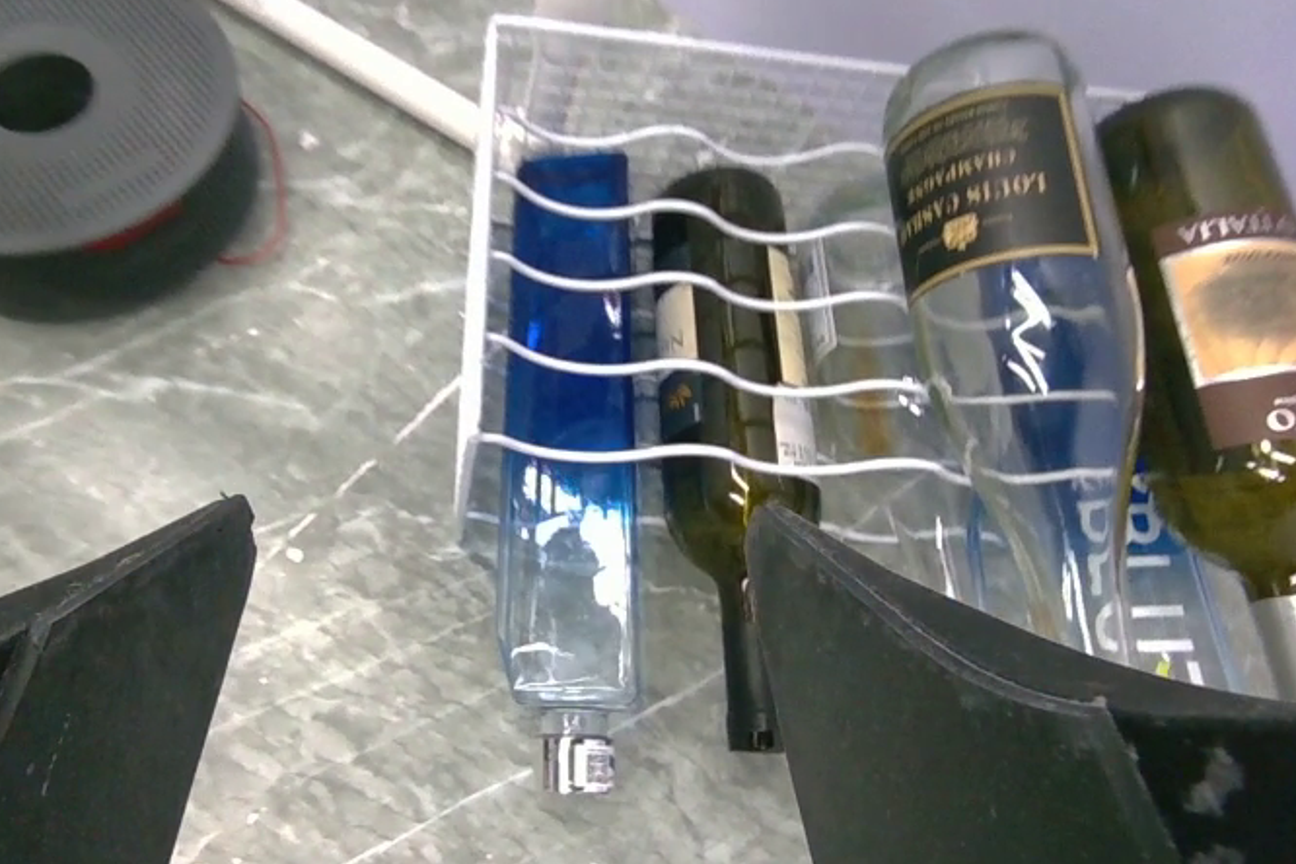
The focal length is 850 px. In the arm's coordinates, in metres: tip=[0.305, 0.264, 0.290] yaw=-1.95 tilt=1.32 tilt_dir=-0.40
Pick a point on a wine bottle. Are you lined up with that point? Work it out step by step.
Wine bottle: at (1238, 304)
Spot straight below the gripper: (460, 708)
Offset right in the picture ≈ 0.296 m
Offset up in the picture ≈ 0.136 m
Picture right, in the arm's axes = (cos(yaw), sin(yaw)) = (cos(-1.95), sin(-1.95)) = (-0.370, -0.929)
Picture up, in the arm's axes = (-sin(yaw), cos(yaw)) = (0.929, -0.370)
Move = offset right × picture right + offset up × picture up = 0.296 × (-0.370, -0.929) + 0.136 × (0.929, -0.370) = (0.017, -0.325) m
Target = tip + move = (0.305, 0.264) + (0.017, -0.325) = (0.322, -0.061) m
Length of the move = √(0.017² + (-0.325)²) = 0.325 m
Lined up (within 0.02 m)? 0.325 ≥ 0.02, so no
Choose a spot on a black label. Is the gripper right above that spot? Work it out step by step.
Black label: at (985, 181)
Spot straight below the gripper: (460, 708)
Offset right in the picture ≈ 0.198 m
Offset up in the picture ≈ 0.183 m
Picture right, in the arm's axes = (cos(yaw), sin(yaw)) = (cos(-1.95), sin(-1.95)) = (-0.370, -0.929)
Picture up, in the arm's axes = (-sin(yaw), cos(yaw)) = (0.929, -0.370)
Move = offset right × picture right + offset up × picture up = 0.198 × (-0.370, -0.929) + 0.183 × (0.929, -0.370) = (0.097, -0.252) m
Target = tip + move = (0.305, 0.264) + (0.097, -0.252) = (0.402, 0.012) m
Length of the move = √(0.097² + (-0.252)²) = 0.270 m
Lined up (within 0.02 m)? 0.270 ≥ 0.02, so no
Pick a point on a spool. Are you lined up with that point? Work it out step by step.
Spool: at (41, 139)
Spot straight below the gripper: (460, 708)
Offset right in the picture ≈ -0.222 m
Offset up in the picture ≈ 0.256 m
Picture right, in the arm's axes = (cos(yaw), sin(yaw)) = (cos(-1.95), sin(-1.95)) = (-0.370, -0.929)
Picture up, in the arm's axes = (-sin(yaw), cos(yaw)) = (0.929, -0.370)
Move = offset right × picture right + offset up × picture up = -0.222 × (-0.370, -0.929) + 0.256 × (0.929, -0.370) = (0.320, 0.112) m
Target = tip + move = (0.305, 0.264) + (0.320, 0.112) = (0.625, 0.376) m
Length of the move = √(0.320² + 0.112²) = 0.339 m
Lined up (within 0.02 m)? 0.339 ≥ 0.02, so no
